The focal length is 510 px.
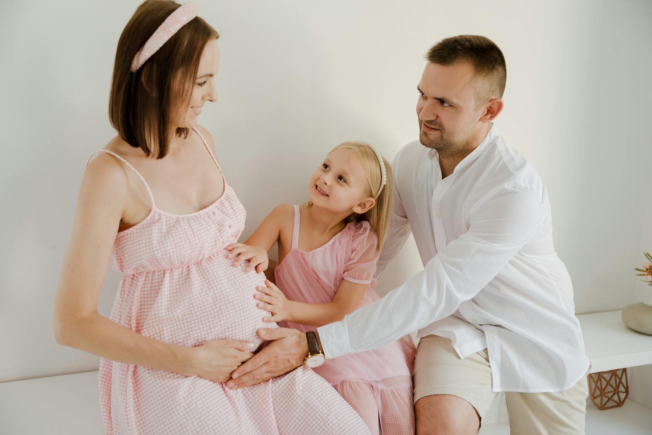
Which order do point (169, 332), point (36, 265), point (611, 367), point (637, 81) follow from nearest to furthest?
point (169, 332)
point (36, 265)
point (611, 367)
point (637, 81)

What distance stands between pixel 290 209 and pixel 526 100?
1.22 meters

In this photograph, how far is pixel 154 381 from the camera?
4.29ft

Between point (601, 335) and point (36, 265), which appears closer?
point (36, 265)

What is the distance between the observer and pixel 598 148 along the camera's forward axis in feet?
8.02

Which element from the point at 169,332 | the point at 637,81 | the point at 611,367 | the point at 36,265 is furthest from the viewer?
the point at 637,81

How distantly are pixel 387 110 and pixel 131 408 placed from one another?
1.43 m

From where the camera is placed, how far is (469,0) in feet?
6.91

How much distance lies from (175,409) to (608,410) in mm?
2245

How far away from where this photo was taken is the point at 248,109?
1.88 meters

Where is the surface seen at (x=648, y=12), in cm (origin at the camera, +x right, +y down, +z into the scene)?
(149, -94, 237)

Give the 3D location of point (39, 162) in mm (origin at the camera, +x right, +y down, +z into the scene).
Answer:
(-935, -180, 1675)

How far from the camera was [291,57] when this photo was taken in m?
1.90

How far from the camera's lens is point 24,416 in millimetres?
1604

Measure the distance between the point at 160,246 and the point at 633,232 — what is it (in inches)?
92.9

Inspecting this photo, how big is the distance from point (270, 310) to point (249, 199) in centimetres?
59

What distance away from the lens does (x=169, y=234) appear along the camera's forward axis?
134 centimetres

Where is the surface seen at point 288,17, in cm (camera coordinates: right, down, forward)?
(-14, -72, 186)

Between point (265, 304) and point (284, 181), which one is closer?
point (265, 304)

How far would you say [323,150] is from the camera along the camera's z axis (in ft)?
6.68

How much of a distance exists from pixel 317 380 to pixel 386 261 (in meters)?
0.74

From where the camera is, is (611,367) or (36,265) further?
(611,367)

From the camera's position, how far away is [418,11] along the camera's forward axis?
204cm
